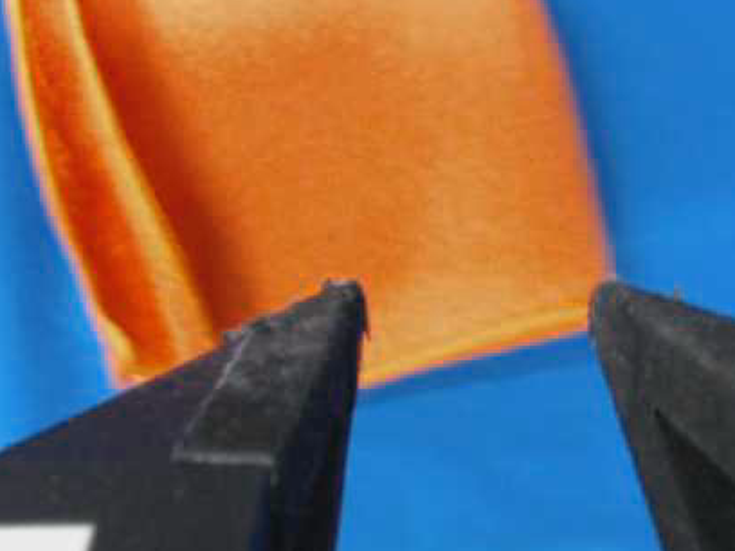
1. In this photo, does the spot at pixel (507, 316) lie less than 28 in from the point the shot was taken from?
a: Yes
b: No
a: Yes
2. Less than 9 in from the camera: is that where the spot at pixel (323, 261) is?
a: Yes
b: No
b: No
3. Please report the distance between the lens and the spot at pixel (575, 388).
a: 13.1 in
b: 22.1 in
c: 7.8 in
a: 13.1 in
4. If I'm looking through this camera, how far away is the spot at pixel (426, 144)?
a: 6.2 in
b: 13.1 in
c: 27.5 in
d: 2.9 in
b: 13.1 in
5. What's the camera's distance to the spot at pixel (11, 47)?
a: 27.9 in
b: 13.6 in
b: 13.6 in
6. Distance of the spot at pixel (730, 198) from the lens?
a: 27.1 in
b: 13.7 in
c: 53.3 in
b: 13.7 in
